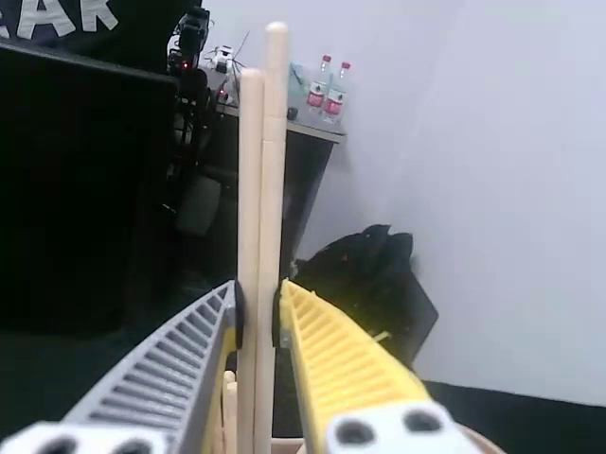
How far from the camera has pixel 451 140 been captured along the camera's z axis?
1.49 metres

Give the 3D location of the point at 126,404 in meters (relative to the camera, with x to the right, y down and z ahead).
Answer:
(-0.030, 0.034, 0.079)

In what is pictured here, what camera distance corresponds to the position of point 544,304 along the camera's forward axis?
947 millimetres

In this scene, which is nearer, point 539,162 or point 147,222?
point 147,222

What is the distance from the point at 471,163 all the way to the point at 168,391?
1403 millimetres

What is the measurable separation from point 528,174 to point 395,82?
2.932ft

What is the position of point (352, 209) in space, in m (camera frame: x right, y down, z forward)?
(0.285, -0.055, 2.016)

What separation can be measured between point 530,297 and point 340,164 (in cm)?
109.7

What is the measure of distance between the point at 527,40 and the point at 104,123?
3.952 feet

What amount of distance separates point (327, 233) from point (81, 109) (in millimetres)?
1580

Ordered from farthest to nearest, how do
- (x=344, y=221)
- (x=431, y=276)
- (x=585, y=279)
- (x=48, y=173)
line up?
1. (x=344, y=221)
2. (x=431, y=276)
3. (x=585, y=279)
4. (x=48, y=173)

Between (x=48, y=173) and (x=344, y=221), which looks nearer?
(x=48, y=173)

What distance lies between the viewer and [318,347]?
0.324ft

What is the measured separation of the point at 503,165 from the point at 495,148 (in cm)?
7.4

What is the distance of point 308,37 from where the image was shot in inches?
70.85

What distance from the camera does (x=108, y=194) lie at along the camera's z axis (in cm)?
59.4

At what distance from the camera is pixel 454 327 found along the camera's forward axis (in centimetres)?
122.4

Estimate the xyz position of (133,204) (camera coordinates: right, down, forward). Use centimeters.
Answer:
(-22.3, -2.3, 60.8)

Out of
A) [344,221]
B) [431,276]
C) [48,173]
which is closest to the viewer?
[48,173]

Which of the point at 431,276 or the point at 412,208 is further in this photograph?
the point at 412,208

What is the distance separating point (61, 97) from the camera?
1.740 feet

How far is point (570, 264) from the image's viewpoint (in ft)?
3.01

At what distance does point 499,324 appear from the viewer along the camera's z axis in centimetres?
105.7
